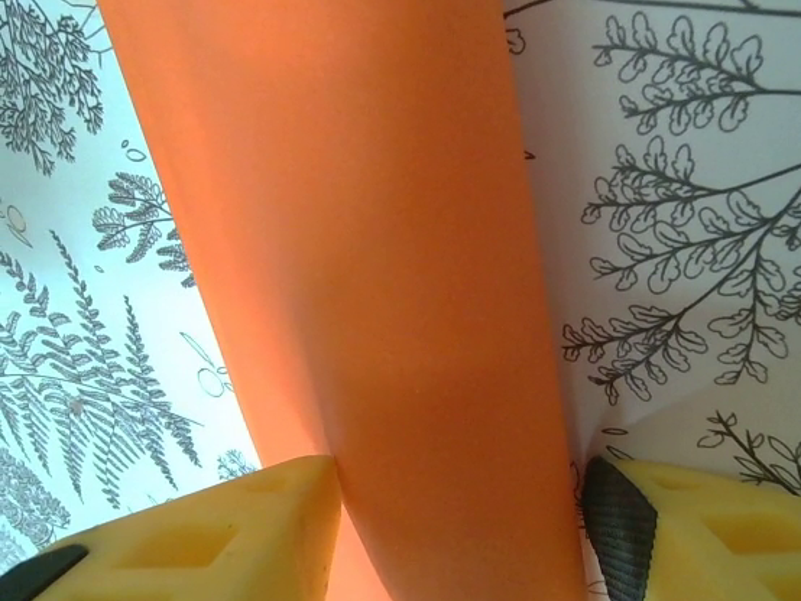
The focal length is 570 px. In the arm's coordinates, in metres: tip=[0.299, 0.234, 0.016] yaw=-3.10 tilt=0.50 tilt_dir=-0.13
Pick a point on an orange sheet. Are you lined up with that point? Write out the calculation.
Orange sheet: at (315, 68)
Spot straight below the gripper: (474, 477)
Offset right in the picture: about -0.014 m
Offset up in the picture: about 0.064 m
Picture right, in the arm's axes = (cos(yaw), sin(yaw)) = (cos(-3.10), sin(-3.10)) = (-0.999, -0.042)
Picture up, in the arm's axes = (-sin(yaw), cos(yaw)) = (0.042, -0.999)
Move = offset right * picture right + offset up * picture up = -0.014 * (-0.999, -0.042) + 0.064 * (0.042, -0.999) = (0.017, -0.063) m
Target = tip + move = (0.299, 0.234) + (0.017, -0.063) = (0.316, 0.171) m
Distance to move = sqrt(0.017^2 + (-0.063)^2) = 0.065 m
Lined up (within 0.02 m)? 0.065 >= 0.02, so no
